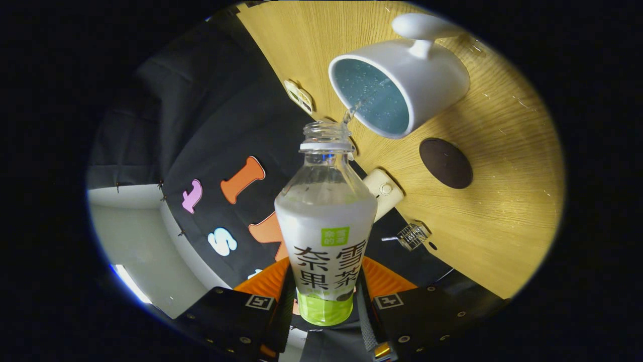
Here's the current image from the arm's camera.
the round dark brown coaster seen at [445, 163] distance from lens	17 cm
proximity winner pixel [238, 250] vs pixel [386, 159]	Pixel [386, 159]
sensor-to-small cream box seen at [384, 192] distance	38 cm
